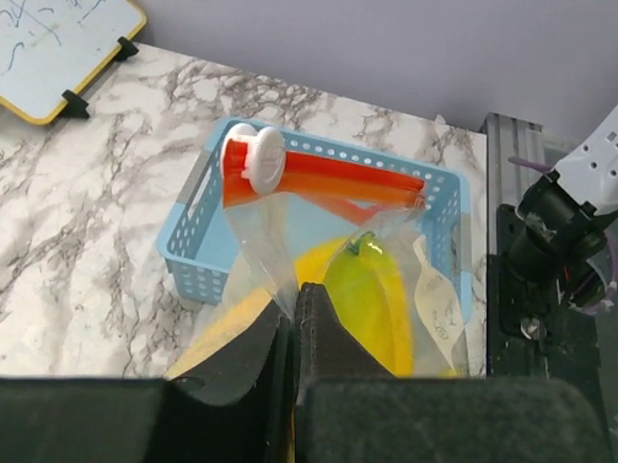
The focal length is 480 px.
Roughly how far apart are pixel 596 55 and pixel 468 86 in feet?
0.59

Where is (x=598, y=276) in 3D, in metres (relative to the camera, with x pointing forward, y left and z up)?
(0.593, -0.366, -0.057)

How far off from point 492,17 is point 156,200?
51.7cm

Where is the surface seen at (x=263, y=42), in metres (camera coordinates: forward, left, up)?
(0.777, 0.073, 0.304)

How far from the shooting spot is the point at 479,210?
0.64 m

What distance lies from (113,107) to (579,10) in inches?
25.40

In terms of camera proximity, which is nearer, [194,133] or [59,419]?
[59,419]

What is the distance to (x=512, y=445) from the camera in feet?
0.10

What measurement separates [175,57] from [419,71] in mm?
387

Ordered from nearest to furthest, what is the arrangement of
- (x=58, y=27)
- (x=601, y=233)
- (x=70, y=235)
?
(x=601, y=233)
(x=70, y=235)
(x=58, y=27)

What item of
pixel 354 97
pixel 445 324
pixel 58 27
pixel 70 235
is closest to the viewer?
pixel 445 324

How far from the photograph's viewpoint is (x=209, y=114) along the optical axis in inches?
27.20

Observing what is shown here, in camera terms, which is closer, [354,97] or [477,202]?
[477,202]

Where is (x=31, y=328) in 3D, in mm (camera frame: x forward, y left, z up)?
(462, 264, -92)

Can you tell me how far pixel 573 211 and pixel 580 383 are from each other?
186mm

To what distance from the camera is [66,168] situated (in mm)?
593

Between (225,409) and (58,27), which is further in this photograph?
(58,27)

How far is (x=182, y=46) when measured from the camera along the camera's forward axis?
0.82 metres

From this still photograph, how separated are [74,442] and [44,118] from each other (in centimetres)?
66.6

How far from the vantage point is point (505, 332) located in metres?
0.53

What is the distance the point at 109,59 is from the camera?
70.1cm

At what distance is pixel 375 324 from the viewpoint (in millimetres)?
177

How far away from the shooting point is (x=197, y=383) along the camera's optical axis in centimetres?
7.3
